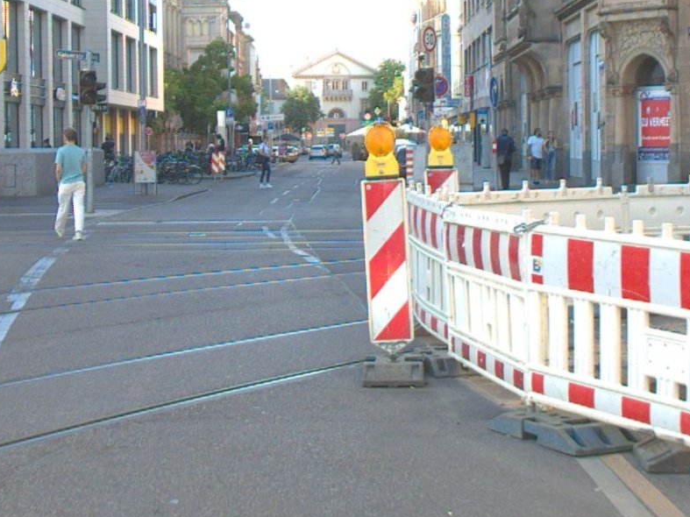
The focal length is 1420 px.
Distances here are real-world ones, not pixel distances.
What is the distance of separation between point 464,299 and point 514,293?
1.07 m

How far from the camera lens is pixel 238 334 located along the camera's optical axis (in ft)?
37.0

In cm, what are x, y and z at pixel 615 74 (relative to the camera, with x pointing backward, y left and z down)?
(-3592, -689, -447)

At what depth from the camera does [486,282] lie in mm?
8994

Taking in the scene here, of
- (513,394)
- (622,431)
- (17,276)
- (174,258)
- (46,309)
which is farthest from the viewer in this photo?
(174,258)

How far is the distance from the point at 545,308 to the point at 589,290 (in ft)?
1.23

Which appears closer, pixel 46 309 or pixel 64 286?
pixel 46 309

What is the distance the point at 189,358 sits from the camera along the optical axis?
32.5 ft

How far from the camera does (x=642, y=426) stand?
7176 millimetres

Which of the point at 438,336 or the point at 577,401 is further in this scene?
the point at 438,336

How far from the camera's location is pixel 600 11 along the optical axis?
35.5 meters

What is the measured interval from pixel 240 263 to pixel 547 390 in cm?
1028

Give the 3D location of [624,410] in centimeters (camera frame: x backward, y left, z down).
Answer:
(-703, -137, 71)

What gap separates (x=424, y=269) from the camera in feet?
36.5

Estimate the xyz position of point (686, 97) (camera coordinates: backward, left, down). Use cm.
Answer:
(-3453, -835, -376)

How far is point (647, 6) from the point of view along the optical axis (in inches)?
1365

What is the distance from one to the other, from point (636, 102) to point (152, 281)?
23.4 meters

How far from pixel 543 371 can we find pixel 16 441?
8.98 feet

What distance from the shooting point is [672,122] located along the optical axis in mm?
34898

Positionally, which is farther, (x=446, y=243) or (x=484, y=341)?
(x=446, y=243)

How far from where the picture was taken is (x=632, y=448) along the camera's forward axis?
6.92 meters

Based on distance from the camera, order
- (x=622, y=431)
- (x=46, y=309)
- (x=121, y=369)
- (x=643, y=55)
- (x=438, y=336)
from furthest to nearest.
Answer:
(x=643, y=55) → (x=46, y=309) → (x=438, y=336) → (x=121, y=369) → (x=622, y=431)

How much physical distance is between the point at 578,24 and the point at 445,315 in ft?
112
